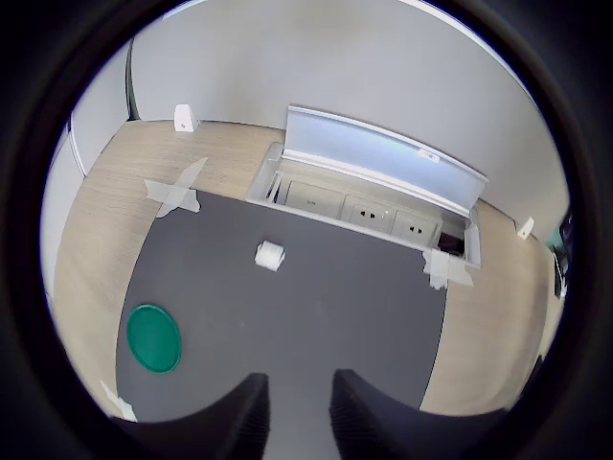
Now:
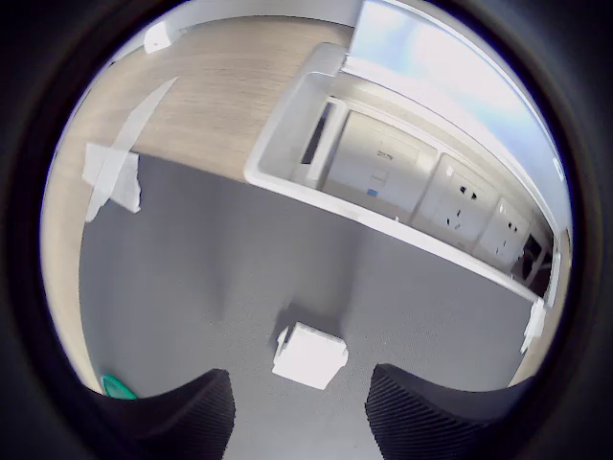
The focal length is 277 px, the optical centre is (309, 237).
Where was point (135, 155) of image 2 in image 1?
[193, 190]
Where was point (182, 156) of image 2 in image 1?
[218, 192]
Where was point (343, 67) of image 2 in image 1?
[282, 155]
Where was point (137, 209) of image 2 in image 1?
[197, 211]
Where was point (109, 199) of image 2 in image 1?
[178, 207]
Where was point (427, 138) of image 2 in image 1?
[335, 188]
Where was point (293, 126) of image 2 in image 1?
[262, 182]
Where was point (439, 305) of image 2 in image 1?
[326, 240]
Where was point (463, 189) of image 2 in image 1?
[363, 212]
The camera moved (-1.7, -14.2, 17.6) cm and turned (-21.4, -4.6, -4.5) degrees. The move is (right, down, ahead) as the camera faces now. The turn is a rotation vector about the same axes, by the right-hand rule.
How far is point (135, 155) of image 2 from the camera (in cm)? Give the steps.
Same point in image 1: (193, 190)
Lens distortion: too large to triangulate
Estimated depth: about 11.6 cm
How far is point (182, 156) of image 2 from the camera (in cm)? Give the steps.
Same point in image 1: (218, 192)
Lens distortion: too large to triangulate
Estimated depth: about 11.8 cm
